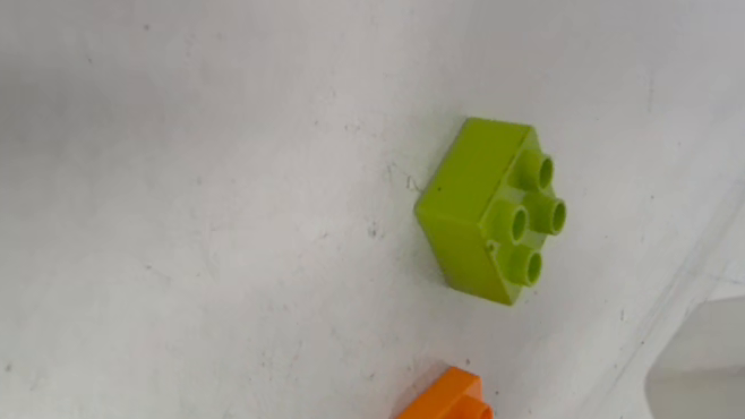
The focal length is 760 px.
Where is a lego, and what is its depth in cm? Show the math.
Pixel: (489, 207)
Endpoints: (456, 288), (530, 128)
Size in the image = sqrt((530 - 456)**2 + (288 - 128)**2) = 176 px
Actual size ~ 4.3 cm
Distance from the camera = focal length * actual size / size in the image = 760 * 4.3 / 176 = 18.6 cm
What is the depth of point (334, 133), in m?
0.161
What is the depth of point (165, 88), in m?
0.126
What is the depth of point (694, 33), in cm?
33.7
